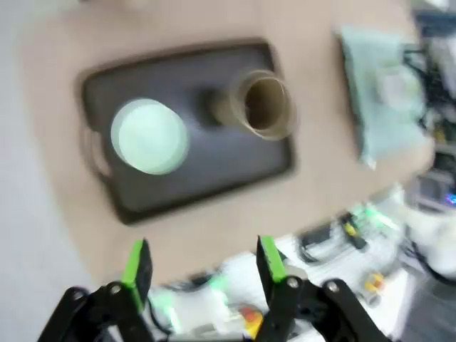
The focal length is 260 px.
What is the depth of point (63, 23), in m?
0.366
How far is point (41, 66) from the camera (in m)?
0.373
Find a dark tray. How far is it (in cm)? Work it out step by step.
Position in the image: (229, 158)
Opposite edges: (170, 53), (212, 195)
Span in the image = sqrt((212 - 170)**2 + (195 - 53)**2) = 148 px
Real span ~ 28.6 cm
Distance = focal length * real span / span in the image = 260 * 28.6 / 148 = 50.2 cm
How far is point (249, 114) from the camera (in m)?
0.462
